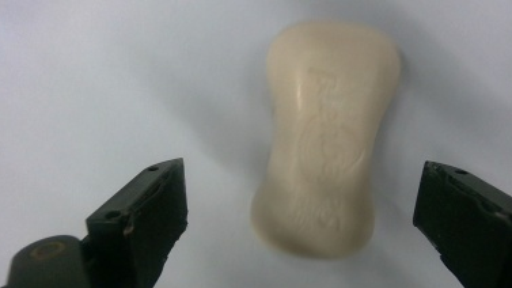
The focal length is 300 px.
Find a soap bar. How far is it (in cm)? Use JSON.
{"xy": [332, 59], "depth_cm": 10.2}
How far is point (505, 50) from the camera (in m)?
0.129
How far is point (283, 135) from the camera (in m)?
0.113
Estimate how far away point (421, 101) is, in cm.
13.4
